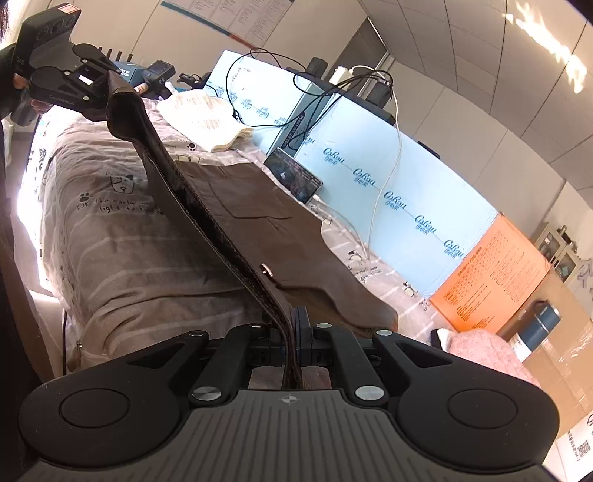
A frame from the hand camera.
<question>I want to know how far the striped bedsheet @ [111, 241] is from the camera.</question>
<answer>around 22.5 cm</answer>
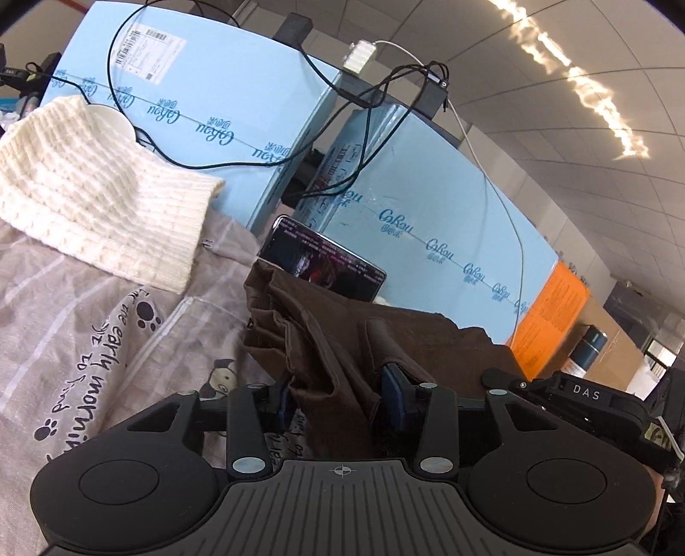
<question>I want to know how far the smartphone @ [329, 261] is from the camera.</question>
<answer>around 38.7 cm</answer>
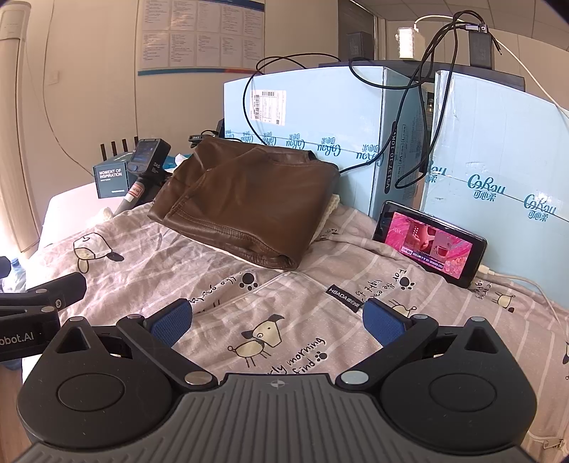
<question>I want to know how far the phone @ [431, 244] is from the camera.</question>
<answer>around 30.6 cm</answer>
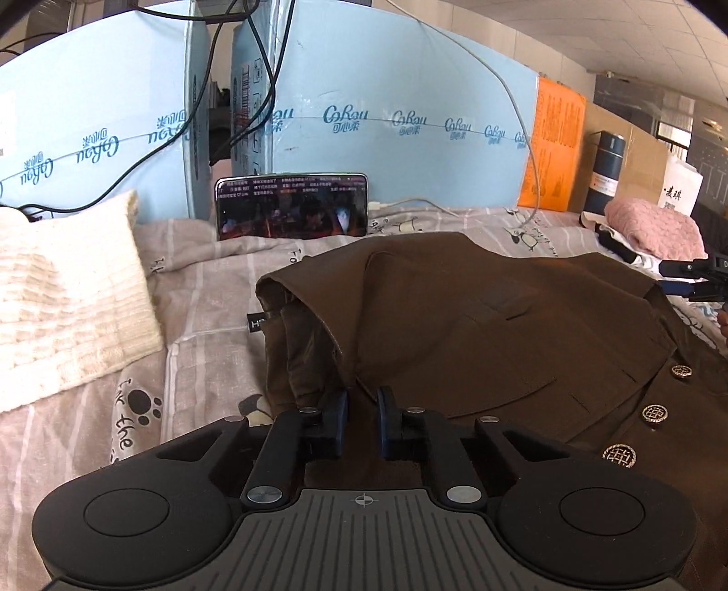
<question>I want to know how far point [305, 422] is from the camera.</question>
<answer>around 9.3 cm</answer>
